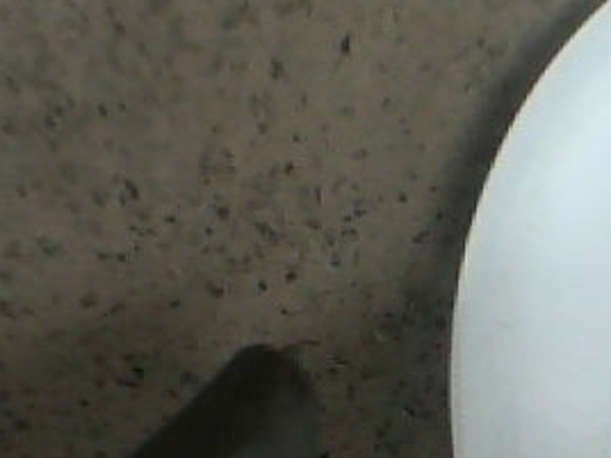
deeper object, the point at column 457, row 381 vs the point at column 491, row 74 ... the point at column 491, row 74
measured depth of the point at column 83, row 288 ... 19 cm
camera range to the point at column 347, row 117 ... 20 cm
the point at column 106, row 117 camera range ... 20 cm
